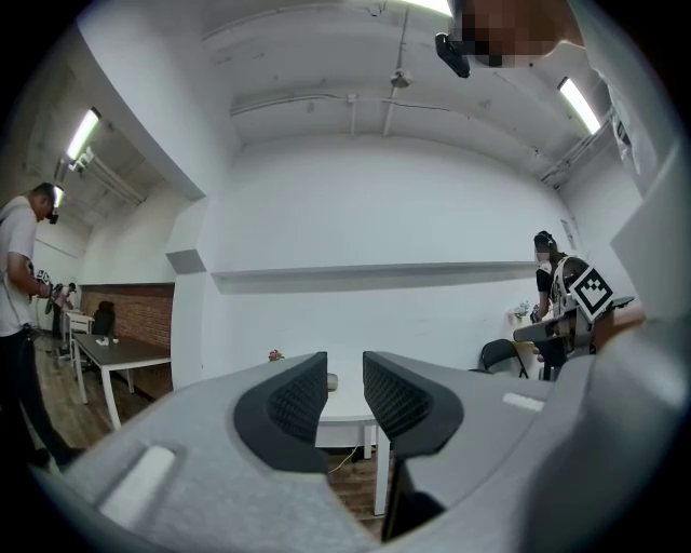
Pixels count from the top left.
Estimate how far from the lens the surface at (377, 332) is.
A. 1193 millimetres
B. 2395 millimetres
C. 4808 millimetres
A
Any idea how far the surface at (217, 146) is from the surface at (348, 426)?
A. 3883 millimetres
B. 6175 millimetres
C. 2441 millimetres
C
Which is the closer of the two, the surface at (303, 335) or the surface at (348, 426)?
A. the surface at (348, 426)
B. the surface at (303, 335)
A
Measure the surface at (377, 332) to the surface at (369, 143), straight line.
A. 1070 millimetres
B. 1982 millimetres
B
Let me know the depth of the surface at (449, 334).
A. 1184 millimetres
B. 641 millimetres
A
